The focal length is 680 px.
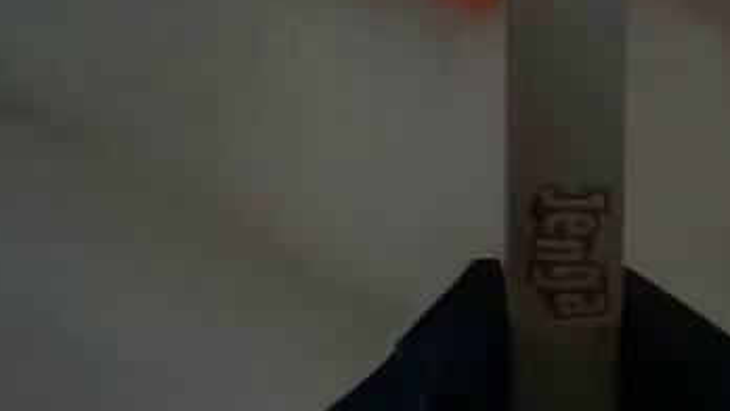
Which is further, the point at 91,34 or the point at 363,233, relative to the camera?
the point at 91,34

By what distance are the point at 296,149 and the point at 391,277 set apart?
49 millimetres

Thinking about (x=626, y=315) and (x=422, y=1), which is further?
(x=422, y=1)

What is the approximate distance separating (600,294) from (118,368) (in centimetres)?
20.0

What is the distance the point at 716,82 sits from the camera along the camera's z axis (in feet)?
0.559

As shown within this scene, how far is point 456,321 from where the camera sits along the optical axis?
8.1 cm

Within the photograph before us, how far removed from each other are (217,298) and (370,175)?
0.065 metres

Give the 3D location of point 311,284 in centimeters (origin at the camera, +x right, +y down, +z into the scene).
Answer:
(-1.5, 2.4, 21.8)

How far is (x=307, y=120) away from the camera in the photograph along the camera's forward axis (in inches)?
8.39

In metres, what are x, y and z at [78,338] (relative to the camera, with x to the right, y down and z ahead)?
(-0.093, 0.044, 0.248)

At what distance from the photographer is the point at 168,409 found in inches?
9.41

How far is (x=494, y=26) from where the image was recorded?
19.0 centimetres

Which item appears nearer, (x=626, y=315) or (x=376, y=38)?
(x=626, y=315)

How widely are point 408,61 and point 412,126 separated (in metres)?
0.019

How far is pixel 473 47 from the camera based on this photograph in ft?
0.633

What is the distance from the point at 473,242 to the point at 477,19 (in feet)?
0.212

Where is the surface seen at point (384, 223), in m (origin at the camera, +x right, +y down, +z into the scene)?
(0.007, 0.005, 0.207)

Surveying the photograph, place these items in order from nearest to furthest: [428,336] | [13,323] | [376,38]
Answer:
[428,336], [376,38], [13,323]

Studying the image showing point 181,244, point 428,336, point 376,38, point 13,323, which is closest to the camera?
point 428,336

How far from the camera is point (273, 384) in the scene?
225mm

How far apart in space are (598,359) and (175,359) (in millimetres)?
180

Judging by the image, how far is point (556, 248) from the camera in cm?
8.2

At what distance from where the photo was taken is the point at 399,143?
20.4 centimetres
